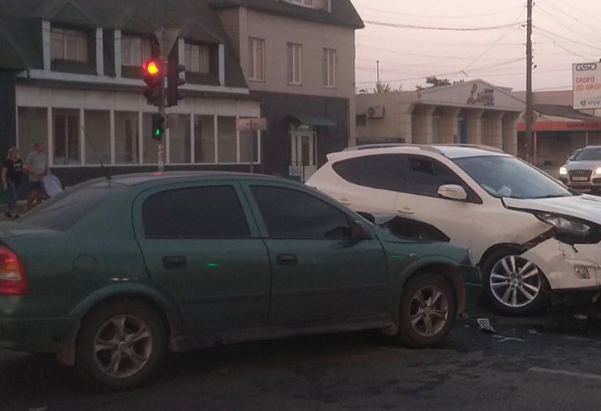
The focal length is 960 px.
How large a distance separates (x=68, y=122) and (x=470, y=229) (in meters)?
23.2

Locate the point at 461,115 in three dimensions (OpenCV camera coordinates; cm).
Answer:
(879, -491, 5244)

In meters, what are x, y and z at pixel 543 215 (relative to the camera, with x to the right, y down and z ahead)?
(2.51, 0.10, 9.92)

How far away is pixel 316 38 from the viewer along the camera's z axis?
137ft

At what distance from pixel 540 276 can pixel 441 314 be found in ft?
6.30

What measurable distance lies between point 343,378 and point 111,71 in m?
27.0

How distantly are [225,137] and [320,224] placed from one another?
30.3 m

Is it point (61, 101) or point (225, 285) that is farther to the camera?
point (61, 101)

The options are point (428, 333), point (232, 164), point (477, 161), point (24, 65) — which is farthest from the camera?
point (232, 164)

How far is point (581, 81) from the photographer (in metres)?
63.0

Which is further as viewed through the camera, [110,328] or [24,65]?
[24,65]

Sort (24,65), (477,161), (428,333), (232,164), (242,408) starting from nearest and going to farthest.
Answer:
(242,408), (428,333), (477,161), (24,65), (232,164)

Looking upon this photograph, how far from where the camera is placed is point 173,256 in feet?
23.0

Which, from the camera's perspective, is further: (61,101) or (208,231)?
(61,101)

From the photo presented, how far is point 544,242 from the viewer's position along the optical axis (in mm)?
9848

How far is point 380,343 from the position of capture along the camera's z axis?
8558 mm

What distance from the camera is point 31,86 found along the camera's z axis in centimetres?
2956

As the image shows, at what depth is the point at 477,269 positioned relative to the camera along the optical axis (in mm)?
8687

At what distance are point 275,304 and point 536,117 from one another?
219 feet

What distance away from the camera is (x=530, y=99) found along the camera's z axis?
38114mm

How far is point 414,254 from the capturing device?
8204mm

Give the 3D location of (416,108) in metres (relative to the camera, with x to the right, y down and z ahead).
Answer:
(5.85, -4.90, 48.40)

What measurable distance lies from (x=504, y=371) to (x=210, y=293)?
7.92 feet
